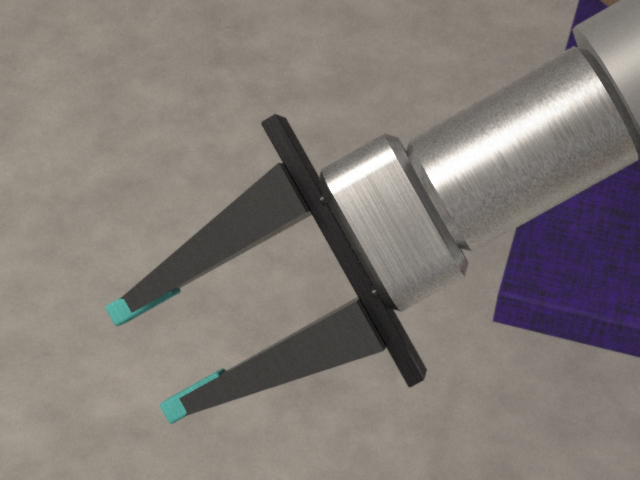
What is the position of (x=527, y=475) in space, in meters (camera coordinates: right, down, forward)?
(0.228, 0.258, 1.581)

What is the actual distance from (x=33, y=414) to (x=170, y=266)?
1192mm

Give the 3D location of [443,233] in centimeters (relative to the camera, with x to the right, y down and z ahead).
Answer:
(3.9, -0.2, 45.5)

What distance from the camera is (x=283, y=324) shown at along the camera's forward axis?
1.71 m

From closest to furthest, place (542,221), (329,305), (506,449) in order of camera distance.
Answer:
(542,221), (506,449), (329,305)

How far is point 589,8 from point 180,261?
2.284ft

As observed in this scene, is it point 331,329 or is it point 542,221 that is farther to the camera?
point 542,221

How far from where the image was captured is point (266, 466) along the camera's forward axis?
5.170 feet

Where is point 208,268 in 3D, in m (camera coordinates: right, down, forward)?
(-0.036, 0.009, 0.461)

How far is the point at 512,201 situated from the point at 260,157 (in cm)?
146.4

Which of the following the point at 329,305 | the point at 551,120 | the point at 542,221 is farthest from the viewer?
the point at 329,305

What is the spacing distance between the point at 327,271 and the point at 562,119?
1.33 m

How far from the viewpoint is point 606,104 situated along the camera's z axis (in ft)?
1.44

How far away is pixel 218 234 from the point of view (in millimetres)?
459

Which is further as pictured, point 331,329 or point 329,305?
point 329,305

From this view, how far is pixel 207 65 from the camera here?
2.02 m

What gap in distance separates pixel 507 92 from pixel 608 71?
3.3 cm

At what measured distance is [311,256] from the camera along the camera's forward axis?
1786 mm

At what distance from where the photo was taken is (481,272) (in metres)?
1.78

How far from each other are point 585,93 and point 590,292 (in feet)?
1.55

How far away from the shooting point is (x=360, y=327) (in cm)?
44.9

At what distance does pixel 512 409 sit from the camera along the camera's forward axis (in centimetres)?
164.0
